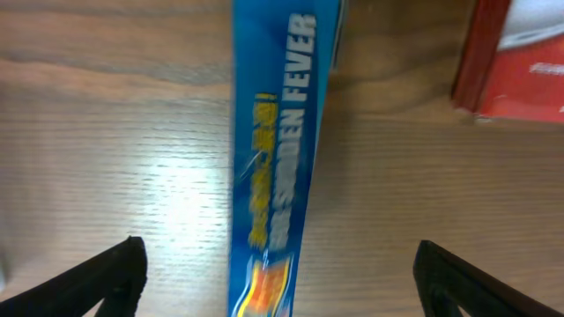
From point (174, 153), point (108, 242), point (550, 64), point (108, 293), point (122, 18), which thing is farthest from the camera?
point (108, 242)

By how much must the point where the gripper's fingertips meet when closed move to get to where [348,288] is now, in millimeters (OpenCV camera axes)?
(55, 70, 132)

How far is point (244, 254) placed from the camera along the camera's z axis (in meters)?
0.082

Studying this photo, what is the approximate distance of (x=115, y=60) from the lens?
162 millimetres

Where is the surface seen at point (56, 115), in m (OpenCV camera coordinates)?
(-0.135, -0.025, 0.172)

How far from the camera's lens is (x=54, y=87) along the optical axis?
0.546 feet

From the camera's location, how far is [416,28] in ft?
0.523

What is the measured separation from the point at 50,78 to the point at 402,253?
10.25 inches

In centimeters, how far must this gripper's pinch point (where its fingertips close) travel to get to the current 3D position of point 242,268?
1.5

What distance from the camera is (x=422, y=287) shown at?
0.295ft

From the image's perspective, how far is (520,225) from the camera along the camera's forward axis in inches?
8.23

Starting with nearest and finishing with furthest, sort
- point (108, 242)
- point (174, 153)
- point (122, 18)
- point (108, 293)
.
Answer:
point (108, 293) < point (122, 18) < point (174, 153) < point (108, 242)

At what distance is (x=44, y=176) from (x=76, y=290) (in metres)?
0.165

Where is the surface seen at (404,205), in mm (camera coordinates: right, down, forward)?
(88, 34, 200)

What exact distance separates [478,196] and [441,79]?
0.091 meters

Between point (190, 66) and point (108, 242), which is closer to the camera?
point (190, 66)

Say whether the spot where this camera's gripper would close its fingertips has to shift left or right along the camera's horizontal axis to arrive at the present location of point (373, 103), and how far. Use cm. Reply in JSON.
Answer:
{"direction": "right", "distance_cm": 5.7}

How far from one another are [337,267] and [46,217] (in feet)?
0.695

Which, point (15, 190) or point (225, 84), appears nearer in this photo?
point (225, 84)

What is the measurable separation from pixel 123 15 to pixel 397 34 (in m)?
0.152

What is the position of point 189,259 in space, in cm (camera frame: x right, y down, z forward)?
(-6.7, 7.6, 21.3)

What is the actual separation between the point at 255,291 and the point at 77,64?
162mm

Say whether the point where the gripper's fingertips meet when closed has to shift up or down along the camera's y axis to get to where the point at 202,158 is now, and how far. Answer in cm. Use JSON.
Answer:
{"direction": "up", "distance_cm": 3.4}

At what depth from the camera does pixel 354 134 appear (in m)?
0.181

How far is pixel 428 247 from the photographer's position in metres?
0.088

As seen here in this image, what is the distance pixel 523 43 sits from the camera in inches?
5.16

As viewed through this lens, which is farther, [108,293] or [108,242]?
[108,242]
